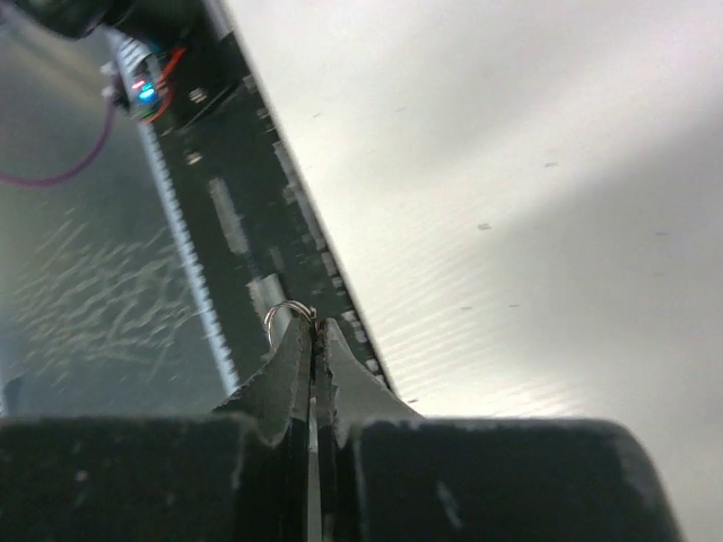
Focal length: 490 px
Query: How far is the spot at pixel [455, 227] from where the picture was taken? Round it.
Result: Approximately 12 inches.
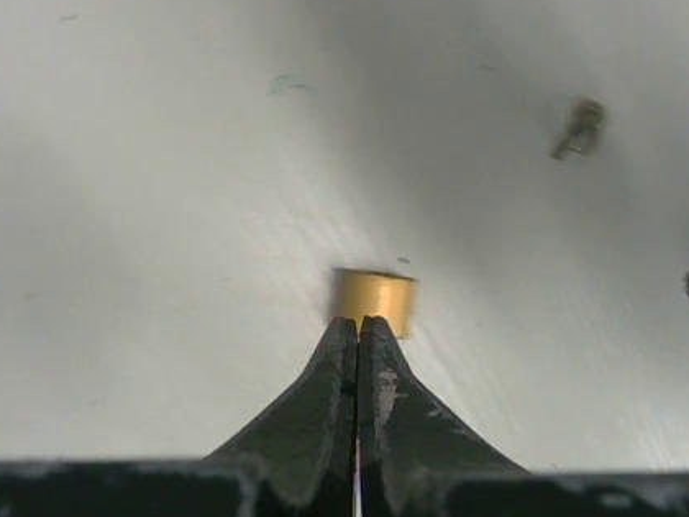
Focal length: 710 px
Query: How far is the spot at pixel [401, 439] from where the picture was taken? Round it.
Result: Approximately 3 inches.
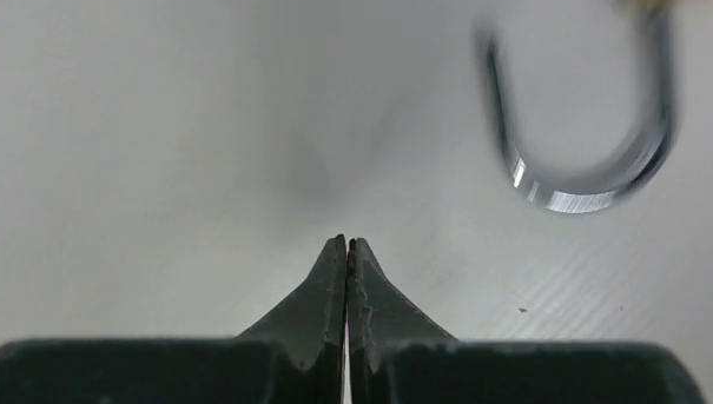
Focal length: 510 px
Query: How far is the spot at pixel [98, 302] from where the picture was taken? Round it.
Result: Approximately 7 inches.
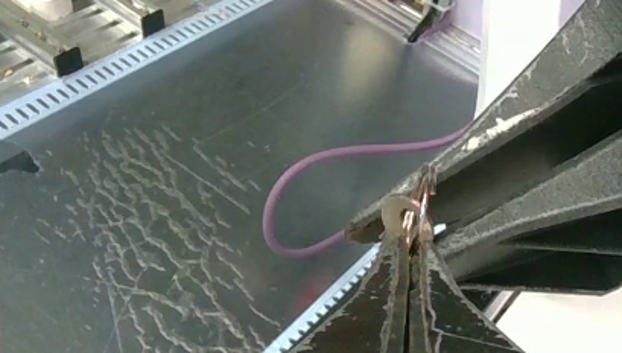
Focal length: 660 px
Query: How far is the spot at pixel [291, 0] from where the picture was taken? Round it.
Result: Approximately 34 inches.
